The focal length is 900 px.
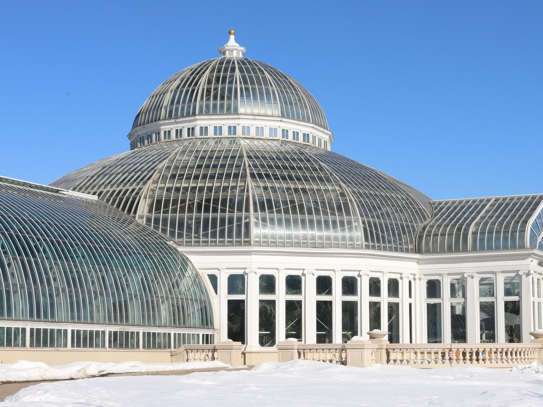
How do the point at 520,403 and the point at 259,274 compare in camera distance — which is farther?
the point at 259,274

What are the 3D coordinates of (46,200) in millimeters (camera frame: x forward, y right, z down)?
(54081, -13472, -159)

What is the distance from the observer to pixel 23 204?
50.1 m

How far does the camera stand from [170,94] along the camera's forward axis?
69.8 meters

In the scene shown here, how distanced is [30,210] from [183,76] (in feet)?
80.6

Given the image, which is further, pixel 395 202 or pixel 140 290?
pixel 395 202

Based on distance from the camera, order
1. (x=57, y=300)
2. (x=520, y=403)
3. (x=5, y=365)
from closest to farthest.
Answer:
(x=520, y=403), (x=5, y=365), (x=57, y=300)

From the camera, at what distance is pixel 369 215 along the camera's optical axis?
193 feet

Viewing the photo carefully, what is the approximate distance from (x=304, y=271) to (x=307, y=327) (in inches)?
137

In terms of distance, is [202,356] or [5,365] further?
[202,356]

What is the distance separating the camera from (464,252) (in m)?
60.7

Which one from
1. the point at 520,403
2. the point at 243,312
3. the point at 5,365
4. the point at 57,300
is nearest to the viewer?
the point at 520,403

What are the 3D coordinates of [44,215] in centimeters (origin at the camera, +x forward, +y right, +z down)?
(4993, -1254, 66)

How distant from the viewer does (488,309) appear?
6012 centimetres

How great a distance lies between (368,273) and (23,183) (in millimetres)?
22485

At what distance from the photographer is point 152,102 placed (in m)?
71.0

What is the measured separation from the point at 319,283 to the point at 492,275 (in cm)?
1226

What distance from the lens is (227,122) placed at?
221 ft

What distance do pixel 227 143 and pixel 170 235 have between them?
1015 cm

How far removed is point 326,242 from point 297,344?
13123 mm

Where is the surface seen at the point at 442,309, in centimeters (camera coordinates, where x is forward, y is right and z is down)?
(6139, 1175, 725)

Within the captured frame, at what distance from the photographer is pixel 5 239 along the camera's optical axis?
43353mm

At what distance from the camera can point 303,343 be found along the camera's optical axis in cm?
5290
